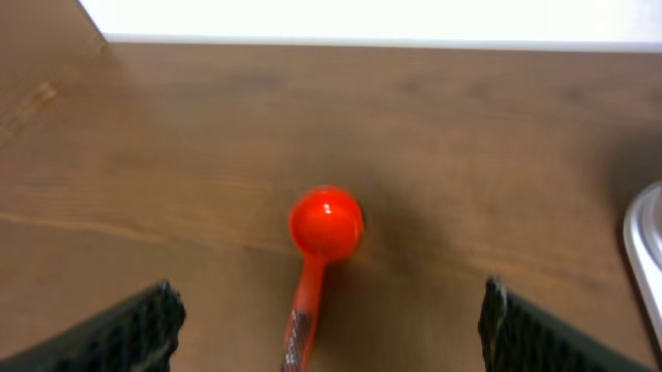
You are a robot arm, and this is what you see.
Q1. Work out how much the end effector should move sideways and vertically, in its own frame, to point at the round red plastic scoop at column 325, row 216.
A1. left by 0.8 cm; down by 8.9 cm

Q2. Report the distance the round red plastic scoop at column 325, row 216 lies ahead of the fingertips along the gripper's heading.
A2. 19.4 cm

